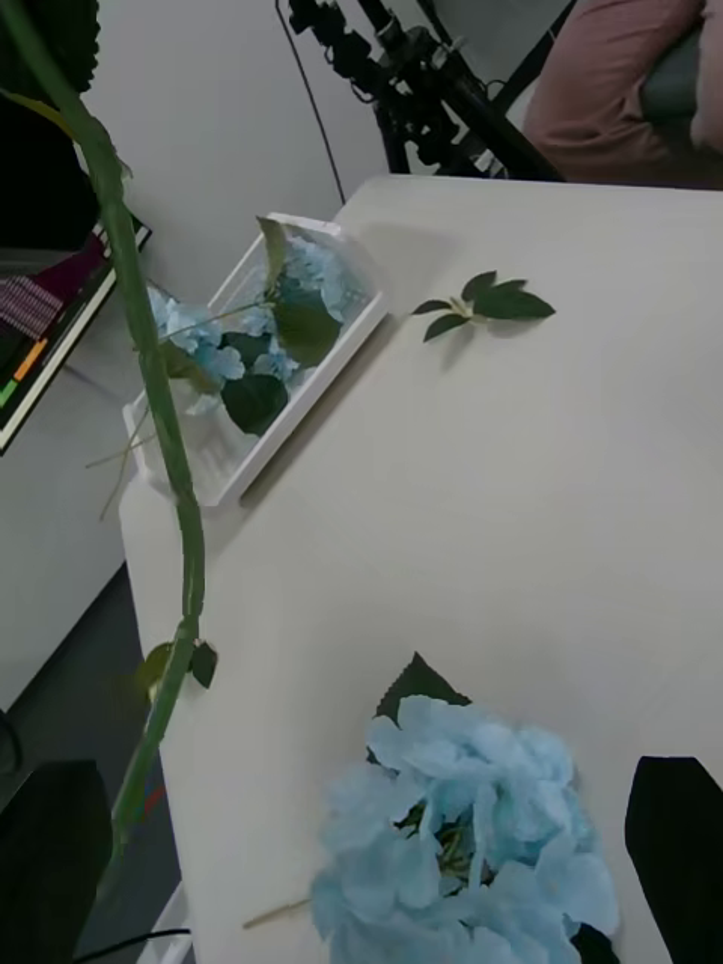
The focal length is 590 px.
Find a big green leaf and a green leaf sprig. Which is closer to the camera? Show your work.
Big green leaf: pixel (308, 336), depth ~ 75.3 cm
Green leaf sprig: pixel (481, 298), depth ~ 60.6 cm
Comparison: 60.6 < 75.3
Closer to the camera: green leaf sprig
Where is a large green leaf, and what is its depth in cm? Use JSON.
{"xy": [71, 35], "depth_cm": 11.6}
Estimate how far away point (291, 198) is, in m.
2.327
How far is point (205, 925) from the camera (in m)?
0.467
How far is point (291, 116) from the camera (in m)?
2.199
